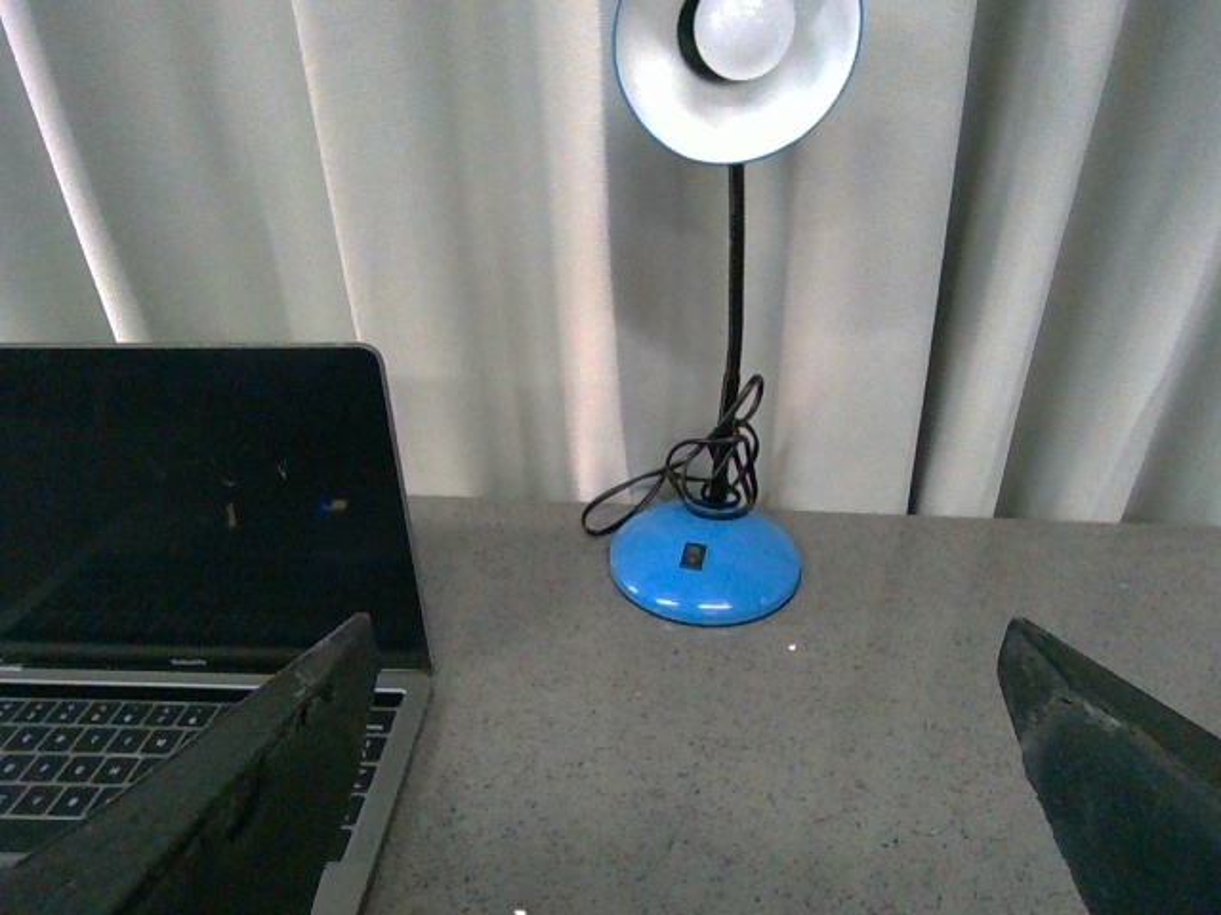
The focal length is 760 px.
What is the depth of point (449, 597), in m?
0.535
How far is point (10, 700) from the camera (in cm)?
44.9
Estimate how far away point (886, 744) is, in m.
0.420
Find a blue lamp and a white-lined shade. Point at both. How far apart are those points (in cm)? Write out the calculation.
Blue lamp: at (706, 561), depth ≈ 52.2 cm
White-lined shade: at (733, 122), depth ≈ 38.2 cm
Offset in the image plane ≈ 23.9 cm
Depth offset = 52.2 − 38.2 = 14.0 cm
Total distance = √(offset in the image plane² + depth offset²) = √(23.9² + 14.0²) = 27.7 cm
